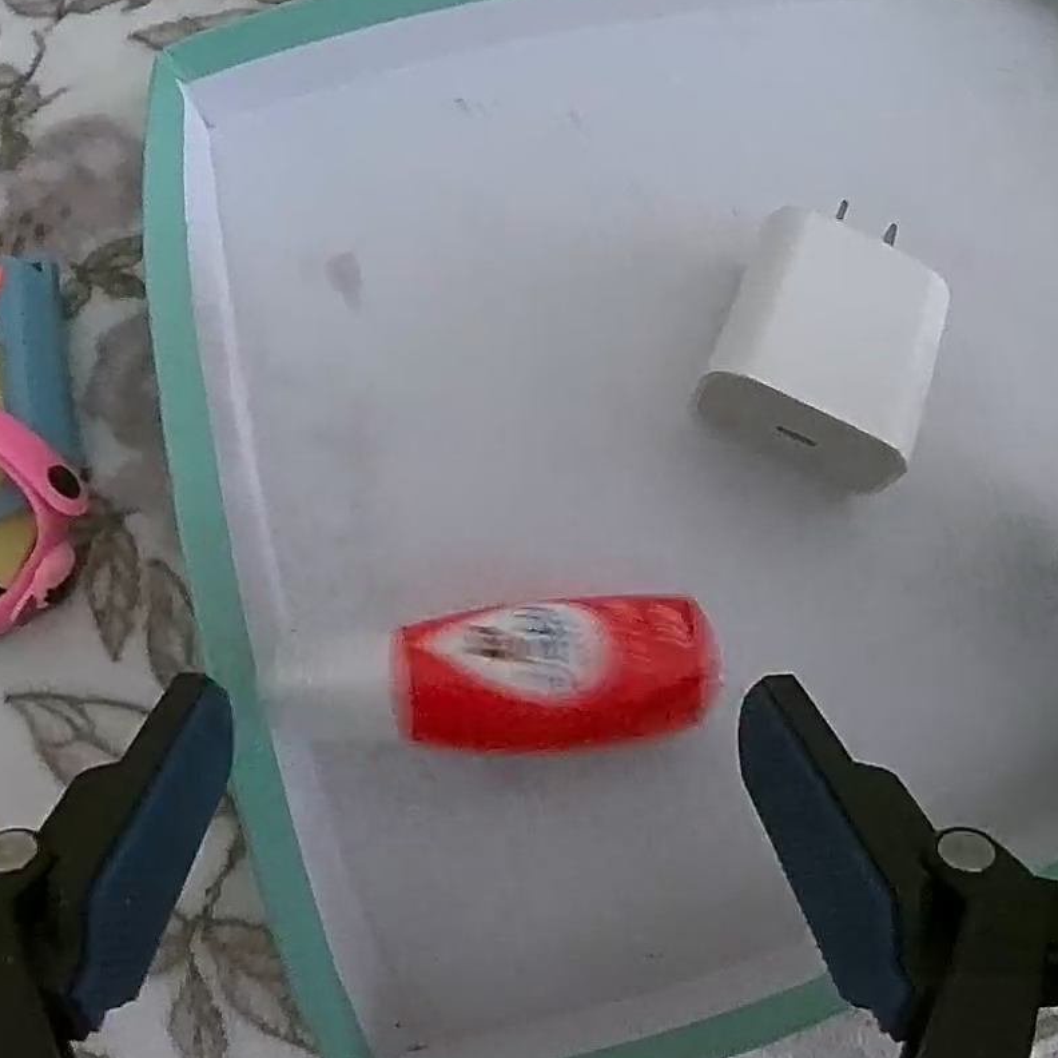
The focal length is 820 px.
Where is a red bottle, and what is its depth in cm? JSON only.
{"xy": [568, 672], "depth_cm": 12.6}
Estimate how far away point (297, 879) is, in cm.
12.2
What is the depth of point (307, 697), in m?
0.134
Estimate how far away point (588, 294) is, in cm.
17.2
